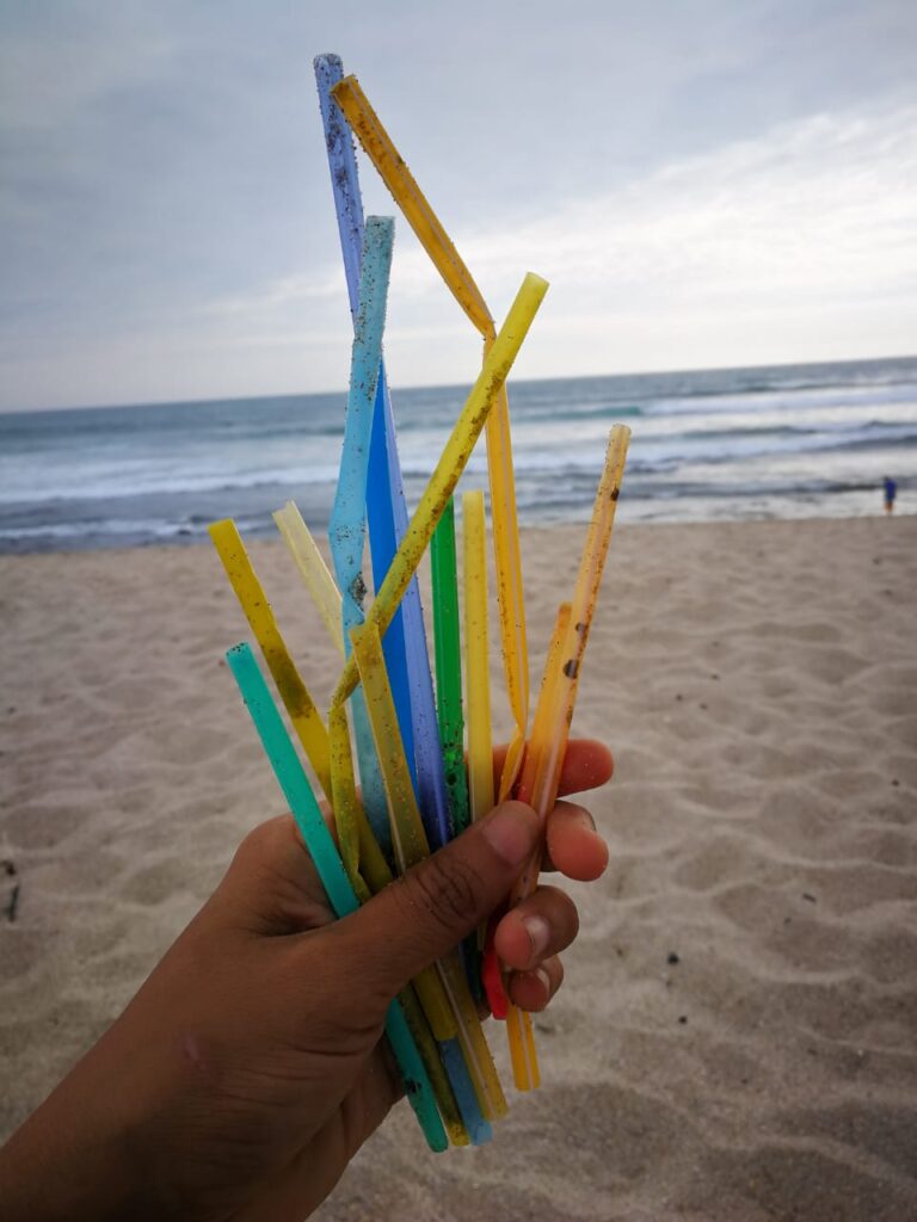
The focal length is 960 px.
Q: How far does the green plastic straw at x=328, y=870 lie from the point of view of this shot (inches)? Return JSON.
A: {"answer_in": 10.1}
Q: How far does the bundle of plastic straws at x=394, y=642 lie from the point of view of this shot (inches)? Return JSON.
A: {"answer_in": 9.9}
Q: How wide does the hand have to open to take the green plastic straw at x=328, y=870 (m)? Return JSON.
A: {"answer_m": 0.006}
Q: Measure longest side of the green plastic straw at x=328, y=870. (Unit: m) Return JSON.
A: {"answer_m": 0.139}
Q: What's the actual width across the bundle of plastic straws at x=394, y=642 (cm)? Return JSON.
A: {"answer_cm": 9.2}
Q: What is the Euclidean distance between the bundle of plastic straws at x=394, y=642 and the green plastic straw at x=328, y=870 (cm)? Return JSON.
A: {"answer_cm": 6.3}
